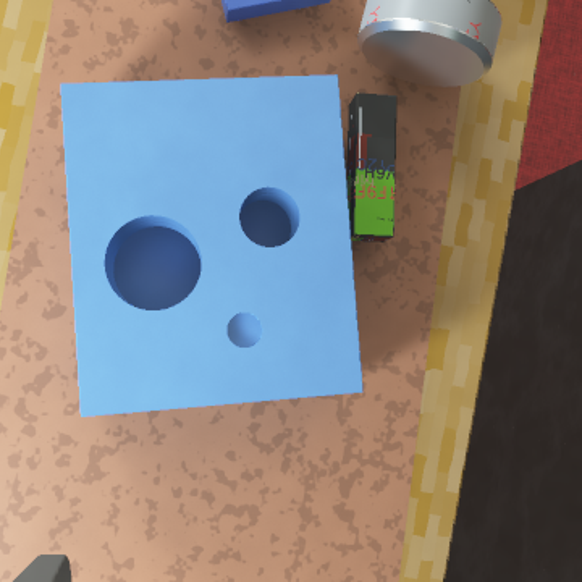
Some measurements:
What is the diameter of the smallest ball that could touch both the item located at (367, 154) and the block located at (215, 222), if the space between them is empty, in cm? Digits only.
1.1
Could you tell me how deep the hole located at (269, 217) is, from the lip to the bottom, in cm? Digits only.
4.2
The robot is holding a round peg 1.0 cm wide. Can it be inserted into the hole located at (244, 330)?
Yes.
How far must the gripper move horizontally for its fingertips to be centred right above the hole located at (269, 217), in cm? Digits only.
10.6
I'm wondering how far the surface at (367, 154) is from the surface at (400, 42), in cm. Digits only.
6.9
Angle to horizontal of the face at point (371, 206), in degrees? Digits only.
0
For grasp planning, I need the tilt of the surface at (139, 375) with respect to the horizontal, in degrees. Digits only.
0
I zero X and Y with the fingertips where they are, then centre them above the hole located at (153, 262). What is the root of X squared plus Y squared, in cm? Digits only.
9.2
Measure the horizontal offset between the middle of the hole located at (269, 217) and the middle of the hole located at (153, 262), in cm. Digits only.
6.9
